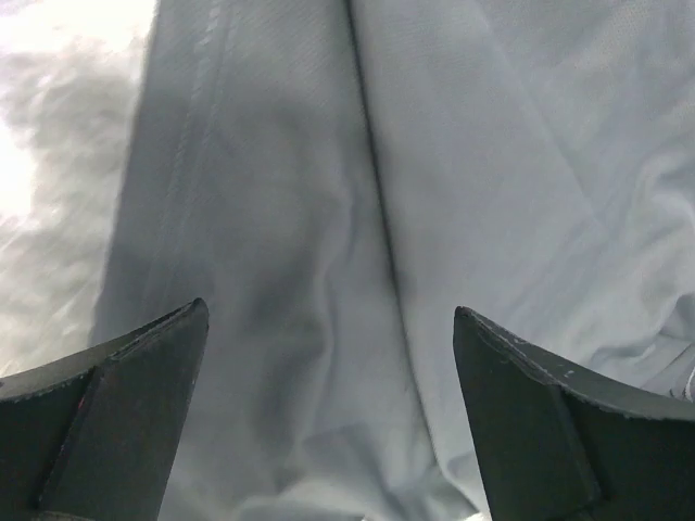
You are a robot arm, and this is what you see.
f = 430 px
Which is closer to where the photo was taken from, the surface at <641, 341> or the surface at <330, 437>? Answer in a sentence.
=> The nearer to the camera, of the surface at <641, 341> and the surface at <330, 437>, is the surface at <330, 437>.
From where this photo was taken, how far away is the surface at <580, 49>? Answer in a sentence.
=> From the lens, the surface at <580, 49> is about 18.4 cm away.
What is the direct line distance between the surface at <580, 49> and the surface at <641, 341>? Answer in a sentence.
=> The surface at <580, 49> and the surface at <641, 341> sit about 24.9 cm from each other.
How far away from the viewer does the surface at <79, 323> sit? Answer in a sentence.
=> From the viewpoint of this photo, the surface at <79, 323> is 14.4 cm away.
Determine whether the surface at <493, 51> is positioned at a distance of less than 10 cm from the camera. (yes/no)
=> No
depth of the surface at <203, 391>
Answer in a sentence.
=> Looking through the camera, the surface at <203, 391> is about 17.7 cm away.
The surface at <459, 143> from the surface at <330, 437>, distance? Answer in a sentence.
=> The 3D distance between the surface at <459, 143> and the surface at <330, 437> comes to 15.9 cm.
I'd like the distance from the camera to the surface at <459, 143>. Answer in a sentence.
=> The camera is separated from the surface at <459, 143> by 17.8 cm.
